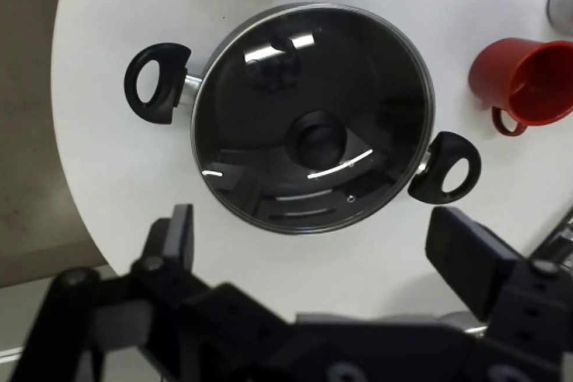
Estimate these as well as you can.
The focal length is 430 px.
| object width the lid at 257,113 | 24.3 centimeters |
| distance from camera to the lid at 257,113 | 51.0 centimeters |
